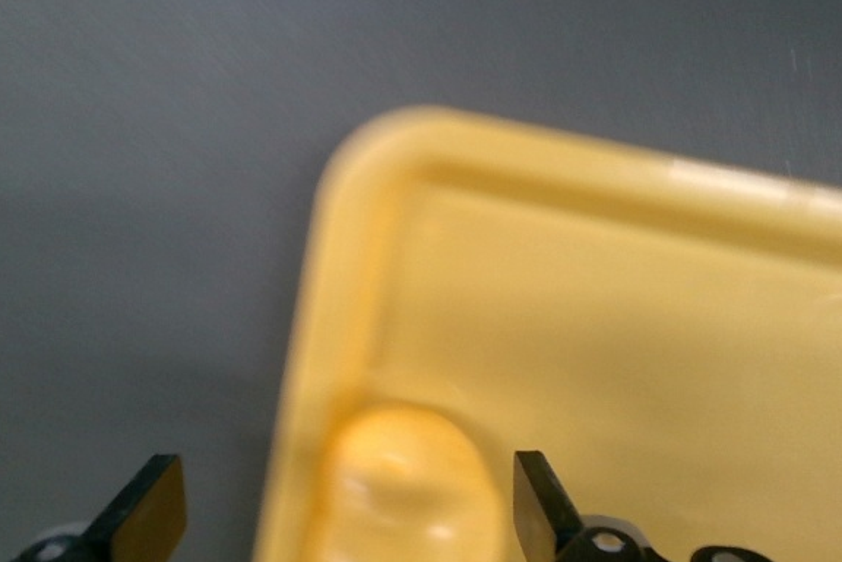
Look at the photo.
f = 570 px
Operator: 6 cm forward along the gripper axis — would that still leave it short of the yellow-orange potato @ (396, 510)?
Robot: No
Operator: State whether the yellow-orange potato @ (396, 510) appears left or right of the gripper.
Robot: right
Operator: up or down in the cam view to aim at the yellow-orange potato @ (396, 510)
Robot: down
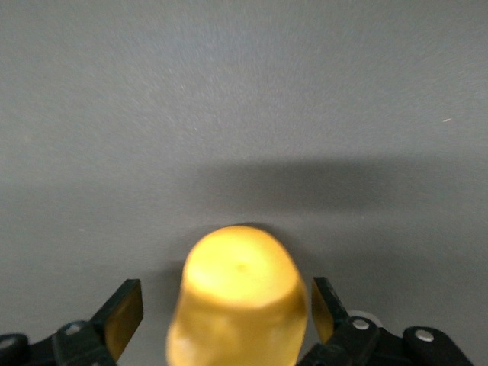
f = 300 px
Operator: up or down in the cam view to aim at the potato @ (240, 293)
Robot: up
